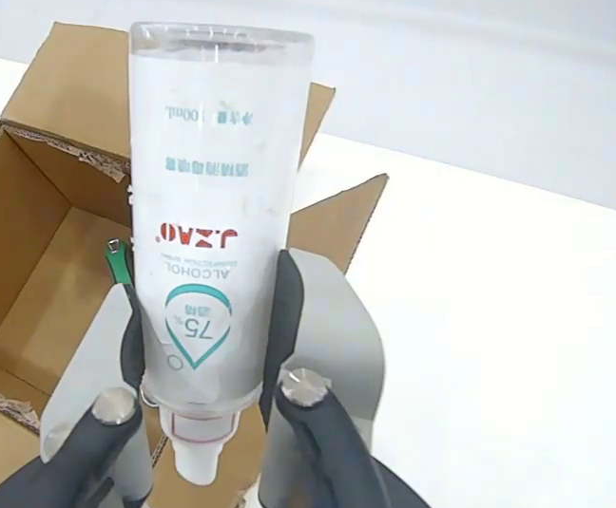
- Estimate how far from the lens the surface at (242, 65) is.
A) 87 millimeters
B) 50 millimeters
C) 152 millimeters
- A
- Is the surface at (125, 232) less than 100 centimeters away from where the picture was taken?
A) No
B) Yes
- B
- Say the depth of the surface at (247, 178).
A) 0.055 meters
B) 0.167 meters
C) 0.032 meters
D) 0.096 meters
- D
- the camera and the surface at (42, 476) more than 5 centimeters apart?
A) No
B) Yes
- B
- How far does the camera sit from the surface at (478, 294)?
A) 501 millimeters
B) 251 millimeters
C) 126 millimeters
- A
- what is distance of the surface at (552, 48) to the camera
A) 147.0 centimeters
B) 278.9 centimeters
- A
